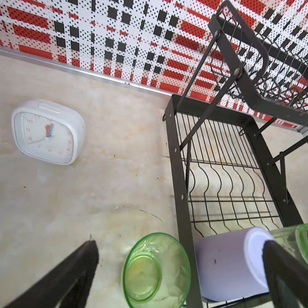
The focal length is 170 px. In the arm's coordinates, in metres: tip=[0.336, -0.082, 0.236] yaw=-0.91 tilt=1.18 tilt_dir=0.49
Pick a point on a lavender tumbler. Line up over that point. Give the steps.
Lavender tumbler: at (225, 261)
Where the gripper would land: (119, 284)
Offset right in the image: about 0.097 m
Offset up in the image: about 0.014 m
Image right, in the arm's axes = (cos(yaw), sin(yaw)) = (cos(-0.91), sin(-0.91)) = (0.614, -0.790)
Image up, in the arm's axes = (-sin(yaw), cos(yaw)) = (0.790, 0.614)
Move = offset right * image right + offset up * image up = 0.097 * (0.614, -0.790) + 0.014 * (0.790, 0.614) = (0.071, -0.068) m
New position = tip + move = (0.336, -0.082) + (0.071, -0.068) = (0.407, -0.150) m
Distance to move = sqrt(0.071^2 + (-0.068)^2) = 0.098 m
Lined up before moving (within 0.02 m)? 0.098 >= 0.02, so no
